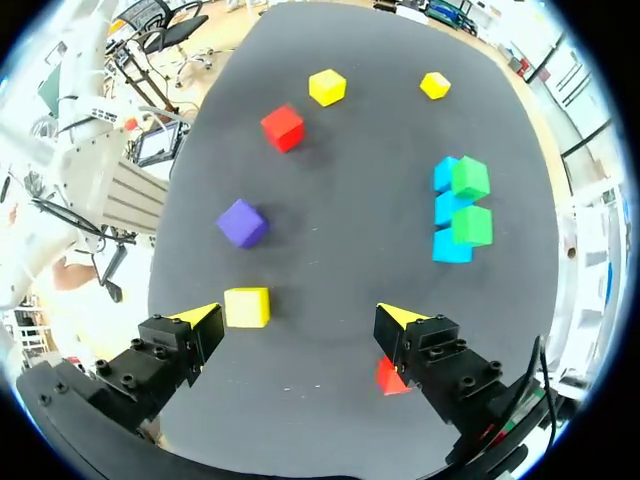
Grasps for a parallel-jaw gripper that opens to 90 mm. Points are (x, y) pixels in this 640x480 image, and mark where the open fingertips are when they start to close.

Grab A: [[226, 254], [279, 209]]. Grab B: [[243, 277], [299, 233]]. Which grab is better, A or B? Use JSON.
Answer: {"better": "A", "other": "misses"}

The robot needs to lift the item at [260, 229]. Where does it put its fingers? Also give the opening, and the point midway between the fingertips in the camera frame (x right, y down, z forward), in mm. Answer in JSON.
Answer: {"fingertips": [[225, 208], [268, 251]], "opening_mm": 59, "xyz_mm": [-55, -4, 187]}

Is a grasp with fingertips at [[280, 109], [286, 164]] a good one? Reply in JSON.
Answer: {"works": true}

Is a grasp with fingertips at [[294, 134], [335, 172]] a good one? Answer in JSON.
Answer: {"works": false, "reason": "finger_hits_object"}

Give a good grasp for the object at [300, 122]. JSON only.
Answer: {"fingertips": [[263, 148], [304, 121]]}

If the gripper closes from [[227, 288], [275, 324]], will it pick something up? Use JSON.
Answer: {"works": true}

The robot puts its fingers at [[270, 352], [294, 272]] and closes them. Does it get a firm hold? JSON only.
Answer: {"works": false, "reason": "slips"}

